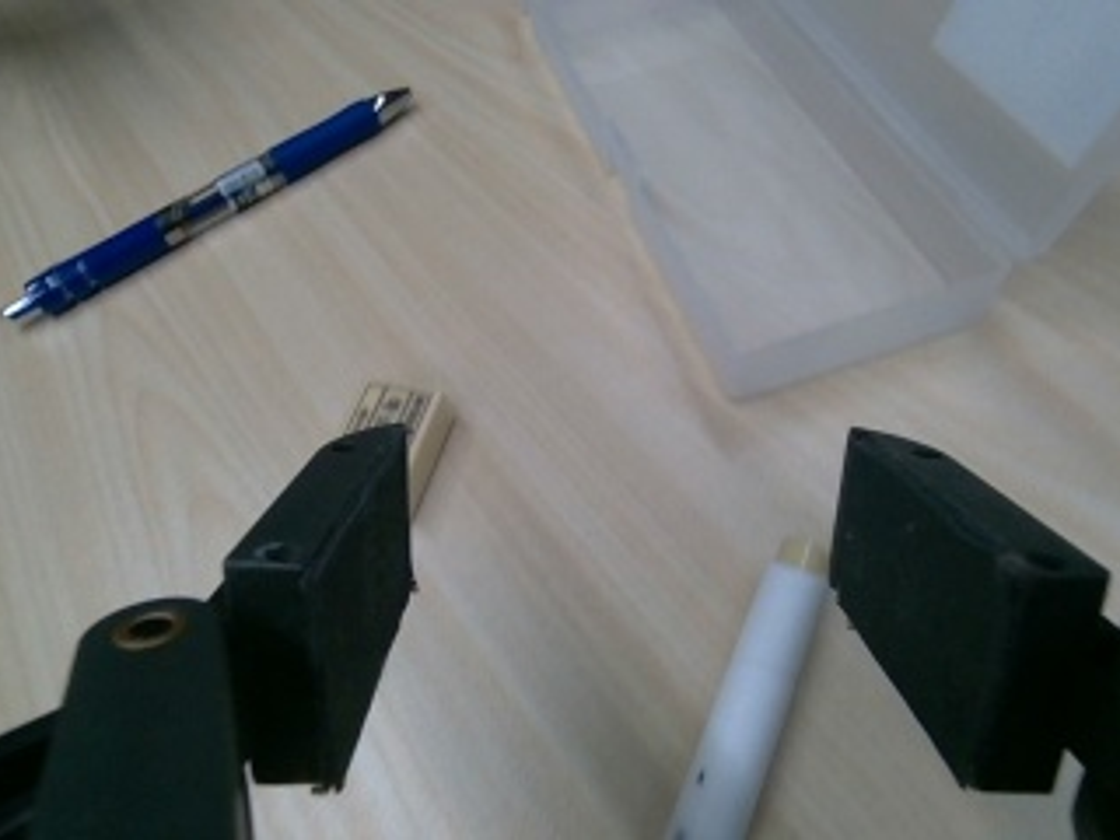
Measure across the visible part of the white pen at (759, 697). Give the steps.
True size ≈ 1.2 cm
Opposite edges: (723, 684), (789, 708)
Size in the image = √((789 − 723)² + (708 − 684)²) = 70 px
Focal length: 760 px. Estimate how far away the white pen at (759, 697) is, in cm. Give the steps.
Distance = focal length × true size / size in the image = 760 × 1.2 / 70 = 13.0 cm
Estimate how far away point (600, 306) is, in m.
0.211
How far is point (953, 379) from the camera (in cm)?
18.3
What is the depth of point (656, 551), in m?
0.170
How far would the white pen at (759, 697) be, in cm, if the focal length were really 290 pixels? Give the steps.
Distance = focal length × true size / size in the image = 290 × 1.2 / 70 = 5.0 cm
